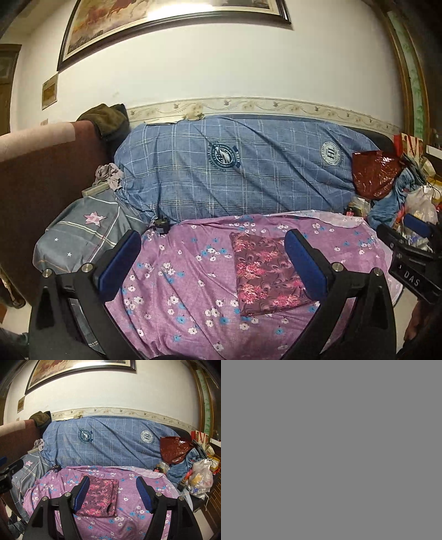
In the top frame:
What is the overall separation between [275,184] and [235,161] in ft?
0.67

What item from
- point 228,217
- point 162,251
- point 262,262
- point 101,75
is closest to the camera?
point 262,262

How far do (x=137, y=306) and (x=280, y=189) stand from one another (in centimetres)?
68.1

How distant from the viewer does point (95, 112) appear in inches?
28.84

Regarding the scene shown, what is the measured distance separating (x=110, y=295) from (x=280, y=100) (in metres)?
1.08

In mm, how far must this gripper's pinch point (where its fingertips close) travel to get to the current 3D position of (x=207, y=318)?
343

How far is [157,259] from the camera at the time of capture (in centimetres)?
50.2

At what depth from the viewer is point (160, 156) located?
0.74 metres

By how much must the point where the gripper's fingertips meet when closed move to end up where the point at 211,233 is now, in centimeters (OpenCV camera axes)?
(-0.4, 16.8, 51.2)

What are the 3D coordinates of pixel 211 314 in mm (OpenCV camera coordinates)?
(-1, 318, 319)

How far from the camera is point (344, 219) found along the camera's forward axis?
0.59m

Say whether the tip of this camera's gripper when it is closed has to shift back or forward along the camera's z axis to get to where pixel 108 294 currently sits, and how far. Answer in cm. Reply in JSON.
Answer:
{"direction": "back", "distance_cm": 7.0}

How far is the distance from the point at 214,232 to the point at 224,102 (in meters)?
0.70

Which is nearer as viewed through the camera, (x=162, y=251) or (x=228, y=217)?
(x=162, y=251)

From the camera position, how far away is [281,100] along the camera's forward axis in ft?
2.89

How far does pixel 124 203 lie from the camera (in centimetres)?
69.6

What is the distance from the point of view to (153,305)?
0.34m

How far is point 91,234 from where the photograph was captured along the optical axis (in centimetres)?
46.0

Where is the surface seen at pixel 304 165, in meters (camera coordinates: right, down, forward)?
(0.406, -0.072, 0.678)

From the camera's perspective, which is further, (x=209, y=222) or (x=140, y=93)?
(x=140, y=93)

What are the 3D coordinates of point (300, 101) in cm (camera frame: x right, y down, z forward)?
(55.0, -49.6, 87.3)

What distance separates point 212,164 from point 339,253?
621mm

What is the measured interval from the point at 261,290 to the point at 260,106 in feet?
2.99

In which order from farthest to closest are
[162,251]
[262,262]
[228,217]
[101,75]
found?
[101,75] > [228,217] > [162,251] > [262,262]

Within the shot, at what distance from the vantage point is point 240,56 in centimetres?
80.5

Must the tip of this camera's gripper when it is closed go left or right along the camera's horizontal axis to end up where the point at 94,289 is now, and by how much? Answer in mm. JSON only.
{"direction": "left", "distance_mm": 54}

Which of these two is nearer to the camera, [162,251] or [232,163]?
[162,251]
